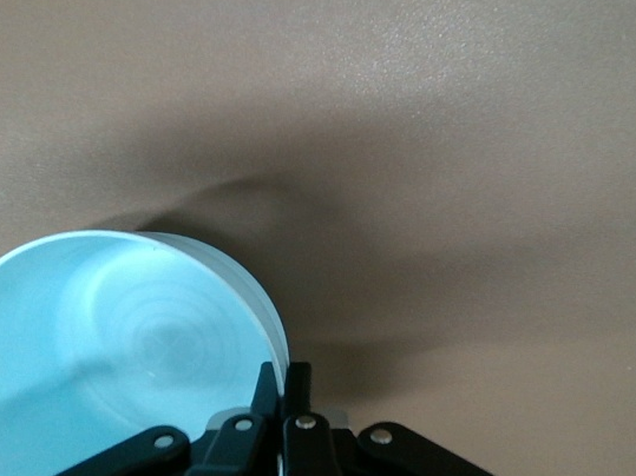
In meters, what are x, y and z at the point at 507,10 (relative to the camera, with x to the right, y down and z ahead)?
(0.063, -0.076, 0.148)

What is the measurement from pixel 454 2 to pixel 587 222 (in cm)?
9.1

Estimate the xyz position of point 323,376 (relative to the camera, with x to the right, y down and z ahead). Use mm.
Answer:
(2, 57, 190)

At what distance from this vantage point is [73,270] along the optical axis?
0.574 feet

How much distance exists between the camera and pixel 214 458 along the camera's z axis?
103 mm

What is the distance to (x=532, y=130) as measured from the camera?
15.8 centimetres

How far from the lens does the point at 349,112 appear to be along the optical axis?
16.0 centimetres

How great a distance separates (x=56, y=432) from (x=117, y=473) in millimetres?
108

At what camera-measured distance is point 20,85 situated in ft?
0.53

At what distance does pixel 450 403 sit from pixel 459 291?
0.05 metres

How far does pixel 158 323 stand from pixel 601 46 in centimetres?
19.4

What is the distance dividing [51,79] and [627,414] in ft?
0.85

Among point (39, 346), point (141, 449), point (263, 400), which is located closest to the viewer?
point (141, 449)

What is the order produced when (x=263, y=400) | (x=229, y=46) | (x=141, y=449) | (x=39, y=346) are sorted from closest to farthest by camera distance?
(x=141, y=449) → (x=263, y=400) → (x=229, y=46) → (x=39, y=346)

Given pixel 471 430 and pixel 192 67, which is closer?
pixel 192 67

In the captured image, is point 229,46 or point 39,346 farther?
point 39,346

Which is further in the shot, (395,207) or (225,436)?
(395,207)

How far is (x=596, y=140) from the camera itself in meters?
0.16

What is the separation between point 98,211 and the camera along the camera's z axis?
0.571 ft

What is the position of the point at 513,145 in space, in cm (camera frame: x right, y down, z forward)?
(6.9, -3.3, 16.0)

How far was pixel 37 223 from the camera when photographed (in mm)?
176

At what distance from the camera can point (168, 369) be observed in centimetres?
19.8

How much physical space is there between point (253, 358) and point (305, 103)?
0.10m
